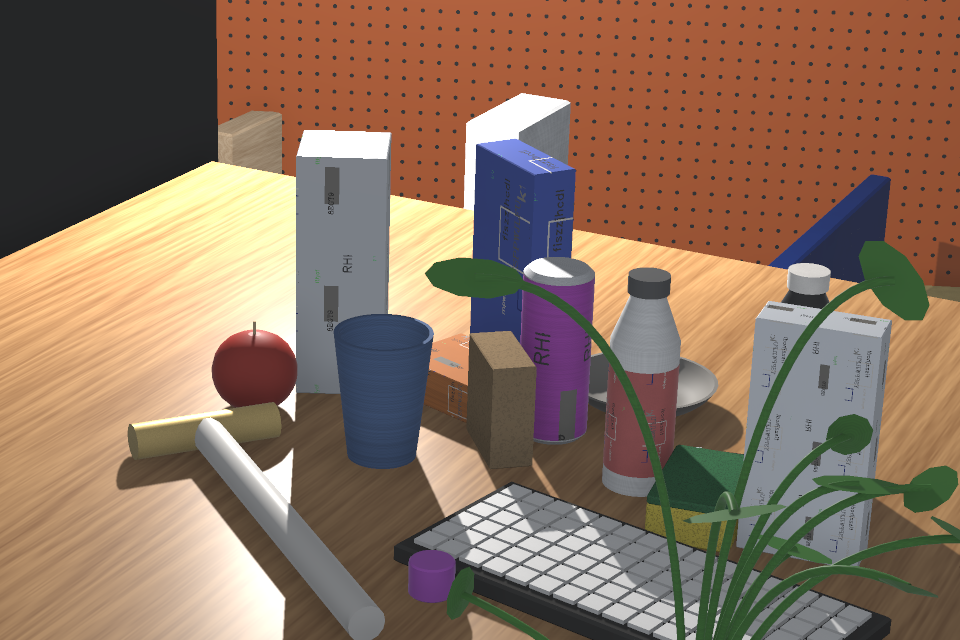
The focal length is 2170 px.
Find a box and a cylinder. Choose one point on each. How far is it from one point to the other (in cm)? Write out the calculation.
Box: pixel (805, 415), depth ≈ 143.0 cm
Cylinder: pixel (430, 575), depth ≈ 138.7 cm
Offset in the image plane ≈ 26.6 cm
Depth offset = 143.0 − 138.7 = 4.3 cm
Distance = √(offset in the image plane² + depth offset²) = √(26.6² + 4.3²) = 26.9 cm
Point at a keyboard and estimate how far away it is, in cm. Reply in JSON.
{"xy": [608, 573], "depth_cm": 140.5}
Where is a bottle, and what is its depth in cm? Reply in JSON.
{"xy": [651, 378], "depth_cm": 151.7}
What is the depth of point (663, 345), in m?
1.512
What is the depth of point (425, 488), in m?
1.552
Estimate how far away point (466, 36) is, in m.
3.814
